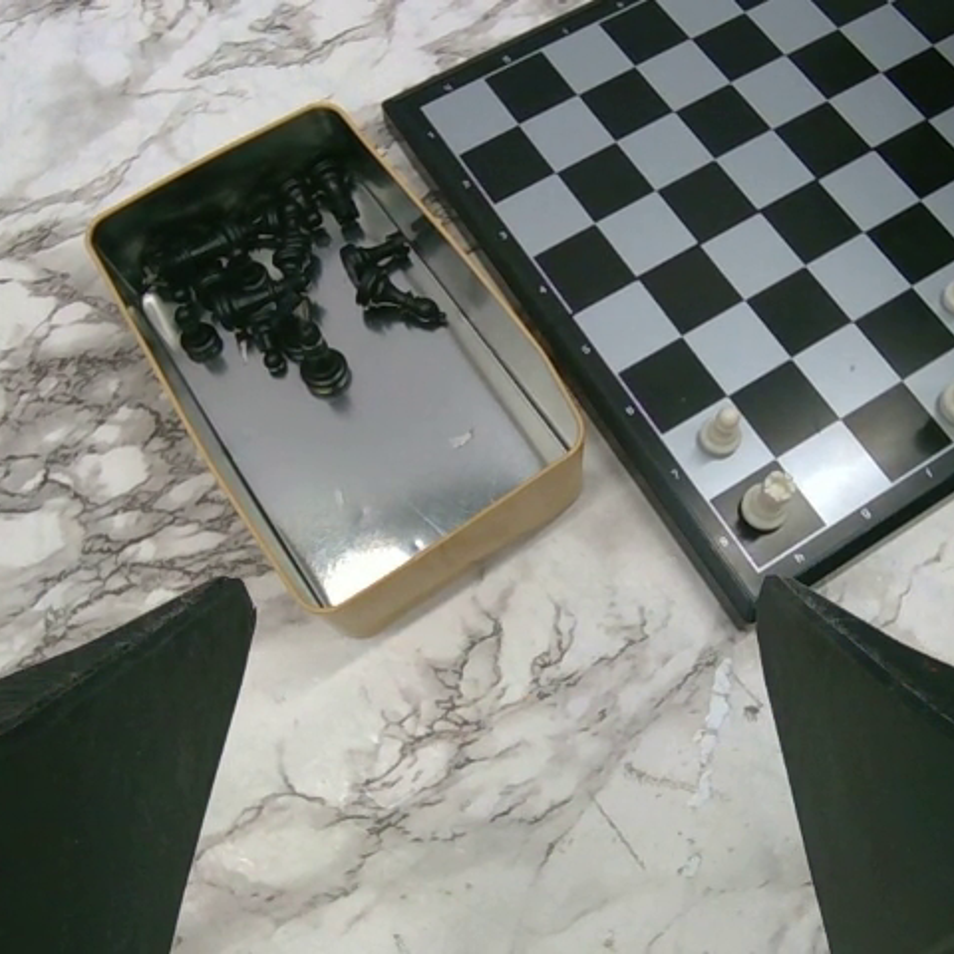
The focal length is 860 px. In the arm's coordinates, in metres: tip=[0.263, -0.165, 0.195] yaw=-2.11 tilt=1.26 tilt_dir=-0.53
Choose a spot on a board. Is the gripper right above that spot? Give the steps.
Board: pixel (724, 169)
Where the gripper would land: (526, 726)
Offset right in the picture ≈ 0.086 m
Offset up in the picture ≈ 0.233 m
Picture right, in the arm's axes = (cos(yaw), sin(yaw)) = (cos(-2.11), sin(-2.11)) = (-0.513, -0.858)
Picture up, in the arm's axes = (-sin(yaw), cos(yaw)) = (0.858, -0.513)
Move = offset right · picture right + offset up · picture up = 0.086 · (-0.513, -0.858) + 0.233 · (0.858, -0.513) = (0.156, -0.193) m
Goal = tip + move = (0.263, -0.165) + (0.156, -0.193) = (0.419, -0.358) m
Length of the move = √(0.156² + (-0.193)²) = 0.248 m
Lined up (within 0.02 m)? 0.248 ≥ 0.02, so no
